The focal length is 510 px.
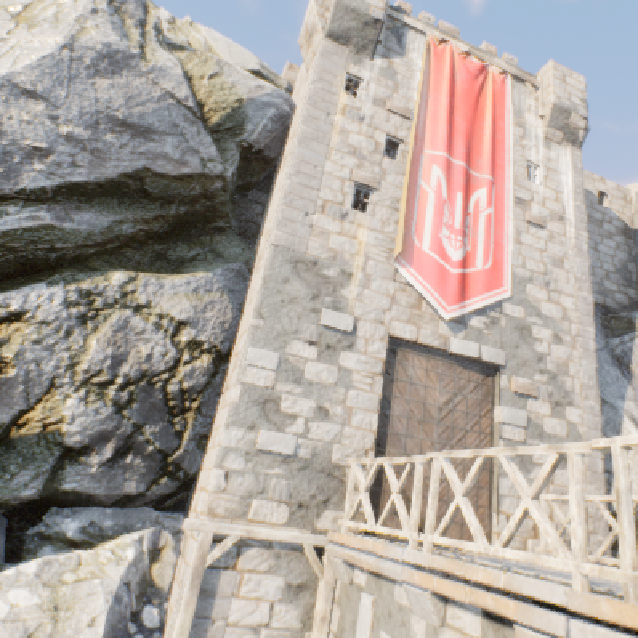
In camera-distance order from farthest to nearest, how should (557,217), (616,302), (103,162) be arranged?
(616,302)
(557,217)
(103,162)

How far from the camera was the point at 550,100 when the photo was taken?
49.1ft

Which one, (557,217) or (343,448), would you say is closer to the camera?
(343,448)

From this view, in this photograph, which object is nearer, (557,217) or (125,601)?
(125,601)

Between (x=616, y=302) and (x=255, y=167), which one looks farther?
(x=616, y=302)

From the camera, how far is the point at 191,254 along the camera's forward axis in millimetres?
12767

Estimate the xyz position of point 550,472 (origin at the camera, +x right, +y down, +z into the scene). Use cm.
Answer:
(224, 144, 494)

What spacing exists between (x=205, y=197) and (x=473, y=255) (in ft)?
22.8

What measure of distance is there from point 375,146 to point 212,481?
8.54 m

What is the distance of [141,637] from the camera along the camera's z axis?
386 inches

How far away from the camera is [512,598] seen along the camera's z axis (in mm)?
5126

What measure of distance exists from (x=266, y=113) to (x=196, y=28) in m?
6.23

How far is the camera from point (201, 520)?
934cm

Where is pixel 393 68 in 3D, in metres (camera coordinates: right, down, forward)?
(2.14, -7.22, 13.74)

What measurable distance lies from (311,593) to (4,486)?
18.1 ft

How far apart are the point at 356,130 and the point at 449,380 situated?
6665mm

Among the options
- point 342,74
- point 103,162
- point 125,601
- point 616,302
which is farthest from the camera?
point 616,302

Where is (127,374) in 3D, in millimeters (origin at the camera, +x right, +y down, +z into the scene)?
(-3694, 993, 10856)

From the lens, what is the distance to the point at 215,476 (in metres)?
9.75

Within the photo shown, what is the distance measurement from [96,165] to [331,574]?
29.9 ft

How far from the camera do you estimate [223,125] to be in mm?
13731

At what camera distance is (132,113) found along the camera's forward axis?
1163 cm

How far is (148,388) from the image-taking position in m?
11.1
